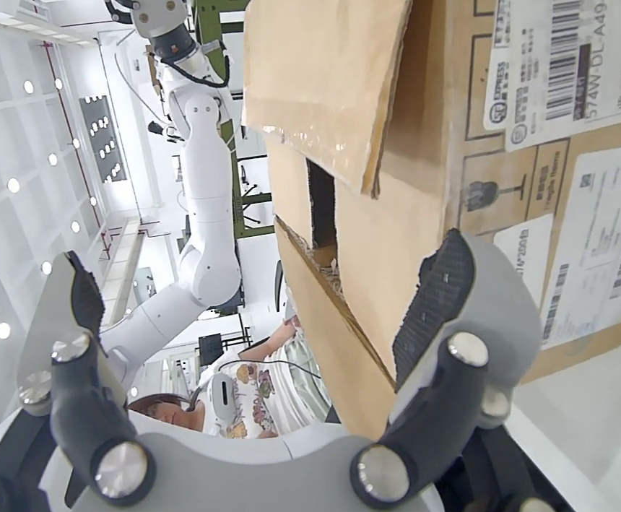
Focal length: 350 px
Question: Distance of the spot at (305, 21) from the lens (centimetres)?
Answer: 18.1 cm, roughly.

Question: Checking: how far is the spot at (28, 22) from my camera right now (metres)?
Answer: Somewhere near 4.540 m.

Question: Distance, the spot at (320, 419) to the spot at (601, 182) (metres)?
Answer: Close to 0.964 m.

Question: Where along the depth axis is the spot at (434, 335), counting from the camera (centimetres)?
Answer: 8.7 cm.

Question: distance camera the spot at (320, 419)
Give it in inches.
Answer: 38.5 in, roughly.

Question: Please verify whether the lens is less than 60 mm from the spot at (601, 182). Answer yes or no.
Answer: No

